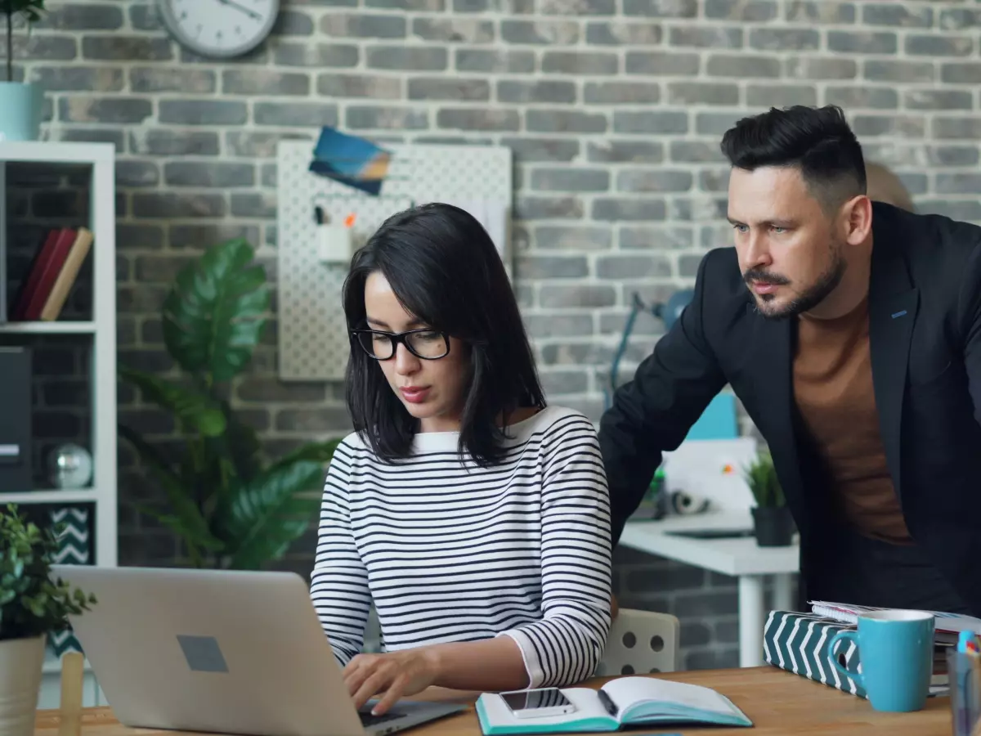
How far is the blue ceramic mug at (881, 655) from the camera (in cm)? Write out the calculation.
Endpoints: (827, 657), (932, 657)
True size ~ 10.8 cm
Size in the image = 932 - 827 = 105 px
Focal length ~ 1190 px
Depth = focal length * true size / size in the image = 1190 * 10.8 / 105 = 122.4 cm
